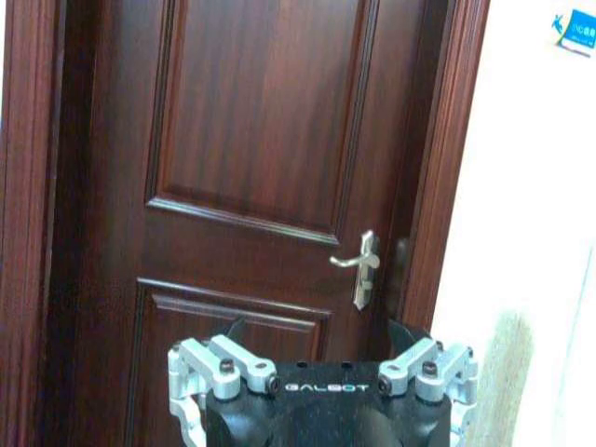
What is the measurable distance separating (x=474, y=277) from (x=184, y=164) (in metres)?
0.63

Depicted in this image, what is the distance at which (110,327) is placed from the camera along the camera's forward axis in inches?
25.18

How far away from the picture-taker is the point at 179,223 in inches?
24.79

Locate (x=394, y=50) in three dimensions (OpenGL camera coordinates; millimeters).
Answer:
(194, 283, -663)

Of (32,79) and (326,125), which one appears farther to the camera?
(326,125)

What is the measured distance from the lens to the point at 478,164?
2.004 feet

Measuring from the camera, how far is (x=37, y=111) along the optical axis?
19.51 inches

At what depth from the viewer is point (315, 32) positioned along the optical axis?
637 mm

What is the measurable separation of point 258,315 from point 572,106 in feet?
2.40

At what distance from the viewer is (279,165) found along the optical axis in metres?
0.65

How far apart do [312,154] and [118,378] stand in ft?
1.83

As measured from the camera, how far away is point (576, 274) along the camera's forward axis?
2.154ft

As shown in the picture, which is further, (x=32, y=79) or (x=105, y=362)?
(x=105, y=362)

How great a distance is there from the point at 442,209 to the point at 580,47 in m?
0.39

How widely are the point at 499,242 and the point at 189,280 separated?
65.5cm

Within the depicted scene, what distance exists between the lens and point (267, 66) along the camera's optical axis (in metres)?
0.63

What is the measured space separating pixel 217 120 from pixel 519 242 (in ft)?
2.15

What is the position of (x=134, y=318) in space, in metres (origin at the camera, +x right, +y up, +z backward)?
(-0.363, -0.149, -0.644)

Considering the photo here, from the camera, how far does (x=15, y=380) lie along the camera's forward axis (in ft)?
1.75

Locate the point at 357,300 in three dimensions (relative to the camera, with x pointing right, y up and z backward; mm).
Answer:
(121, -131, -703)
